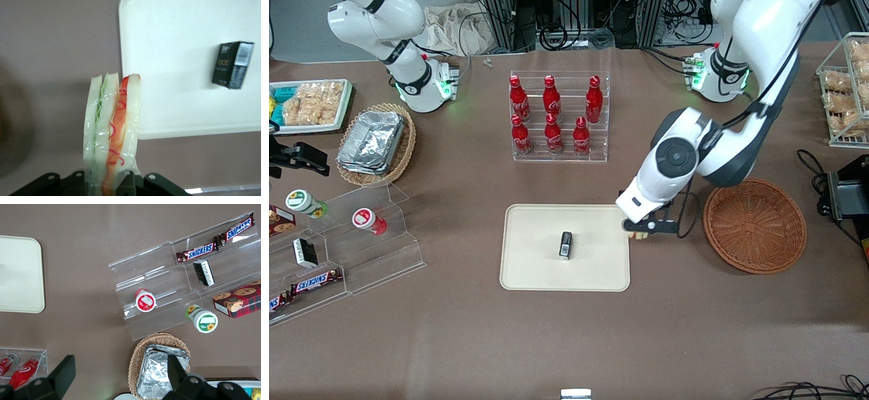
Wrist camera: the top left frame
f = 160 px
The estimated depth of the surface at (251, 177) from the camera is 36.8 cm.
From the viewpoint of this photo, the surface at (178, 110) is 31.5 cm away.
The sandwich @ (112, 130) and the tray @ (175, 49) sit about 22.0 cm from each other.
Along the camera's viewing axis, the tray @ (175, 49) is 28.3 cm out.
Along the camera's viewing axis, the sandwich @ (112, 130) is 11.9 cm out.
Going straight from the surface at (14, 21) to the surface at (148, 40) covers 22.6 cm.
